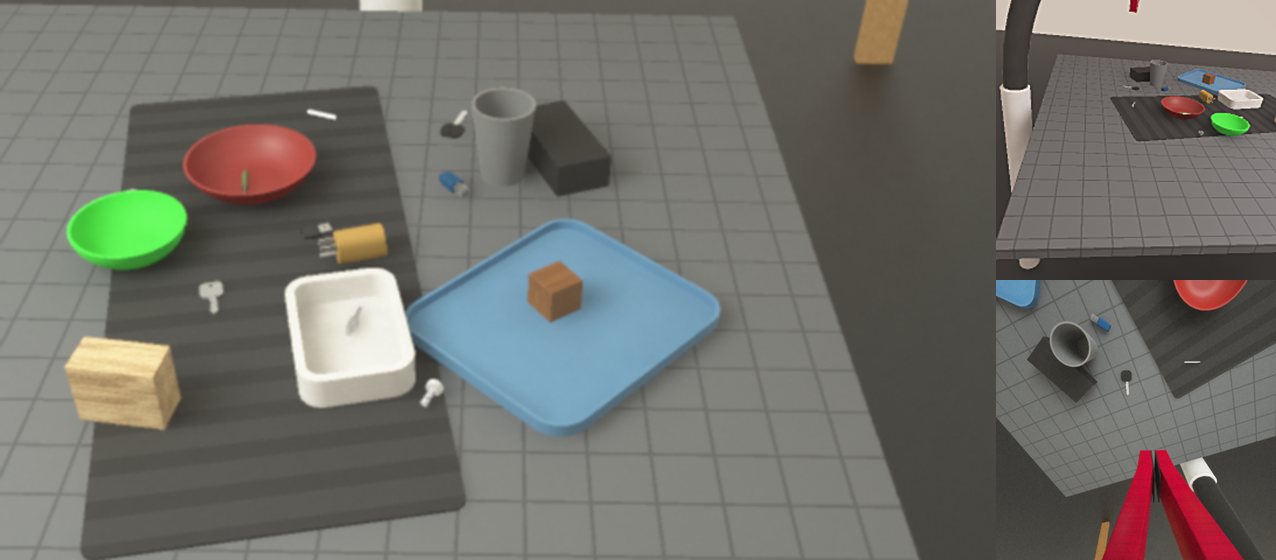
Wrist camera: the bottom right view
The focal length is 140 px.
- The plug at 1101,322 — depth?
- It's about 29.0 centimetres away.
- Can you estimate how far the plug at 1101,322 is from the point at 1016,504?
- Looks like 243.0 centimetres.
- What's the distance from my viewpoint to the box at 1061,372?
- Maybe 30.4 centimetres.
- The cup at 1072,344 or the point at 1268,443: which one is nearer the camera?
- Pretty sure it's the cup at 1072,344.
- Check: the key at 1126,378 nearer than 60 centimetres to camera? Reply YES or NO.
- YES
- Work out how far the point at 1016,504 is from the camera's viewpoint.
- I'd say 178.2 centimetres.
